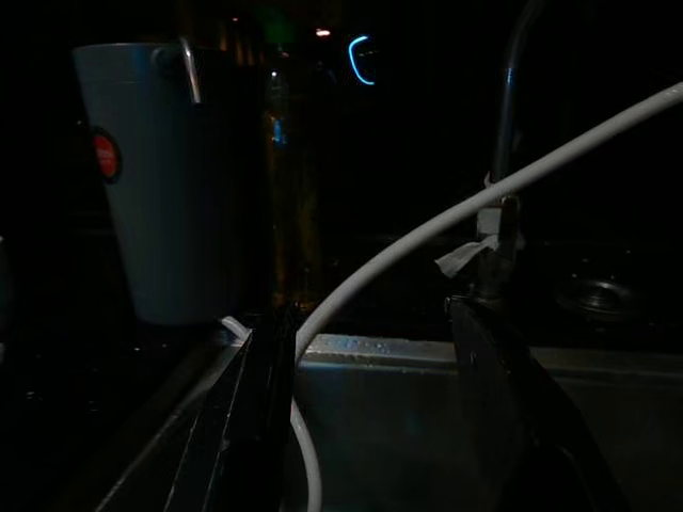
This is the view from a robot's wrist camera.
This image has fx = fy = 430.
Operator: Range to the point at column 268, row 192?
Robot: 43.3 centimetres
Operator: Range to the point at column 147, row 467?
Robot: 30.0 centimetres
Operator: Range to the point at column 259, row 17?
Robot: 37.2 centimetres
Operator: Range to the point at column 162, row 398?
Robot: 33.4 centimetres
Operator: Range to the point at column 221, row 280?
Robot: 42.3 centimetres
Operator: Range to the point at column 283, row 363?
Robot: 8.2 centimetres
